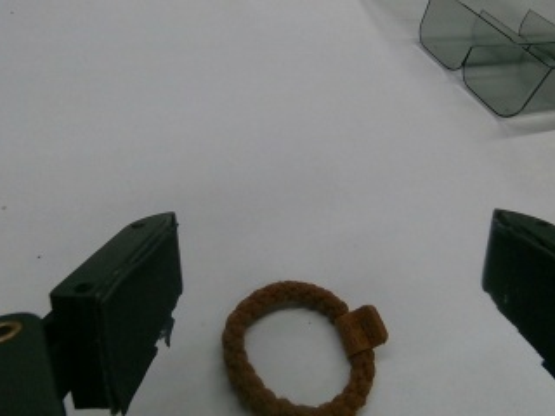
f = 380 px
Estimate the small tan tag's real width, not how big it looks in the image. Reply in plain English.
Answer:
The small tan tag: about 16 mm.
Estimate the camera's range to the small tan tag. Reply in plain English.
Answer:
Estimated at 134 mm.
